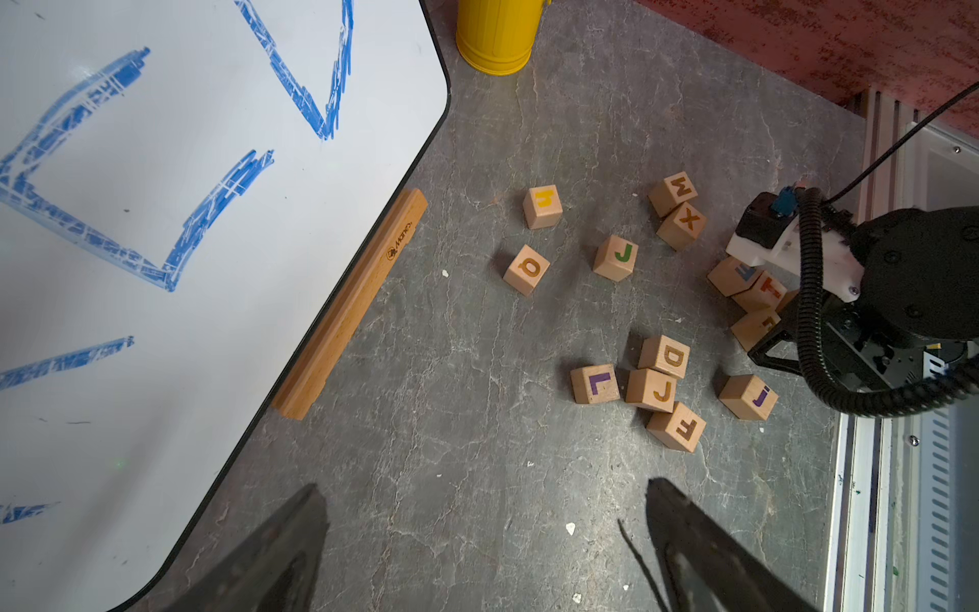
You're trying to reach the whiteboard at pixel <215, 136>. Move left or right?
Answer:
Left
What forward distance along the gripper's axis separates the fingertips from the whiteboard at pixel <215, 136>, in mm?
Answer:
128 millimetres
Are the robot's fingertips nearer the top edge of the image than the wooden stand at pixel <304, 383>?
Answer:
No
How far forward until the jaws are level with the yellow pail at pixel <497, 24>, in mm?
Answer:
374 millimetres
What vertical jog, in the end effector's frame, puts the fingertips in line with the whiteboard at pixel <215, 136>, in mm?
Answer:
80 millimetres up
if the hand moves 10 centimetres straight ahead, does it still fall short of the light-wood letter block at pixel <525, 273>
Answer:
Yes
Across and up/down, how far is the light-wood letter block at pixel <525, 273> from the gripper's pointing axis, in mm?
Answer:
37 millimetres to the right, 32 millimetres down
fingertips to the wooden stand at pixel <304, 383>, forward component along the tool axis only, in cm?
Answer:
13 centimetres
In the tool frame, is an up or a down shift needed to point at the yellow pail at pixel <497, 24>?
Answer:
Up
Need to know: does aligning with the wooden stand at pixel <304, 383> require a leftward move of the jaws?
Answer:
Yes
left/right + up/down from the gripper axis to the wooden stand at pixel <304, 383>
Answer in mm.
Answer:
128 millimetres to the left, 69 millimetres down
